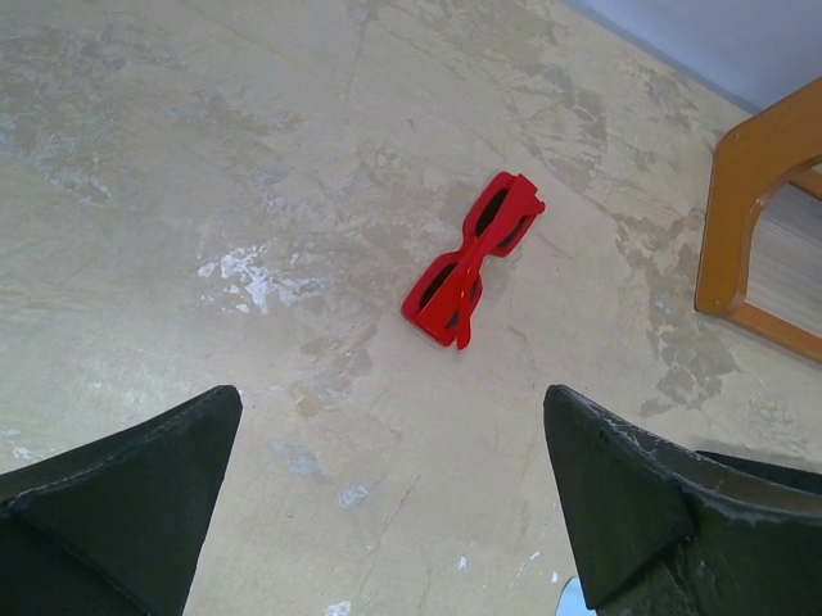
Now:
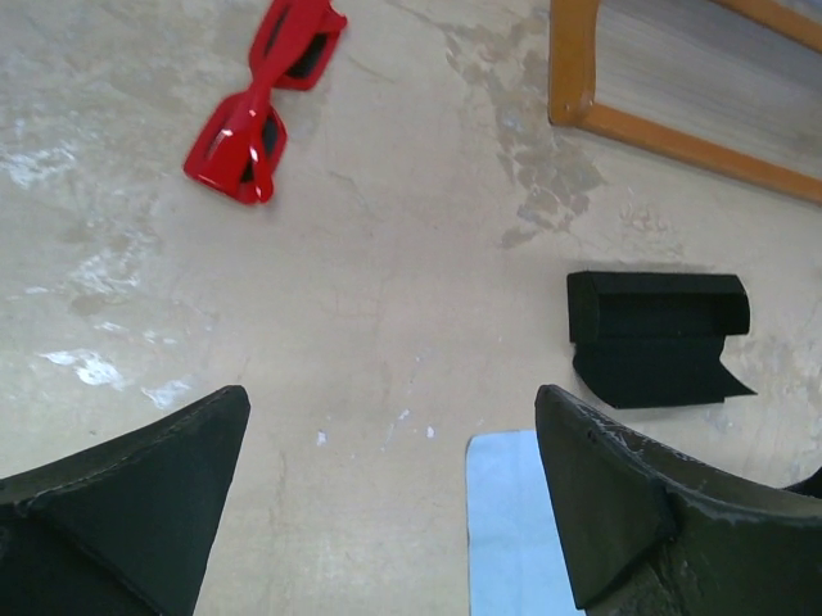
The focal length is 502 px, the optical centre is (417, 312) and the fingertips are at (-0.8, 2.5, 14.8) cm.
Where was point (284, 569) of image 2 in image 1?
out of view
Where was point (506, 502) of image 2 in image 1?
out of view
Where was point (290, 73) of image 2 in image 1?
[500, 244]
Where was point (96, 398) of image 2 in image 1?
[298, 487]
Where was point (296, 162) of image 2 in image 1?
[484, 314]
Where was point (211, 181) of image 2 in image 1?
[423, 324]
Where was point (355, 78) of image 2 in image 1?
[541, 251]
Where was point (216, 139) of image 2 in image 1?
[432, 288]
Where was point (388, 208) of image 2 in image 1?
[550, 365]
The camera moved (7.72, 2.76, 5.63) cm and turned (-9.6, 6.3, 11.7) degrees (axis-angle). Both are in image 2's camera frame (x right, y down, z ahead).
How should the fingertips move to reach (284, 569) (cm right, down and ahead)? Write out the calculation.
In image 1: out of view, so can't triangulate
Depth by eye: about 28.3 cm
Right of the camera: about -7.6 cm
Down from the camera: about 14.7 cm
Offset = (right, down, depth) - fingertips = (-7.6, 14.7, 28.3) - (-0.8, 2.5, 14.8) = (-6.8, 12.2, 13.5) cm
Is that point where the fingertips would close? no
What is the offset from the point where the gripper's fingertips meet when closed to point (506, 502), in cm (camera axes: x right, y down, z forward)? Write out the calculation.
In image 1: out of view, so can't triangulate
Depth by eye: about 34.2 cm
Right of the camera = (x - centre x) * depth / focal length = (506 - 417) * 34.2 / 502 = 6.1 cm
Down from the camera = (y - centre y) * depth / focal length = (502 - 312) * 34.2 / 502 = 12.9 cm
Offset = (right, down, depth) - fingertips = (6.1, 12.9, 34.2) - (-0.8, 2.5, 14.8) = (6.9, 10.4, 19.4) cm
Is that point where the fingertips would close? no
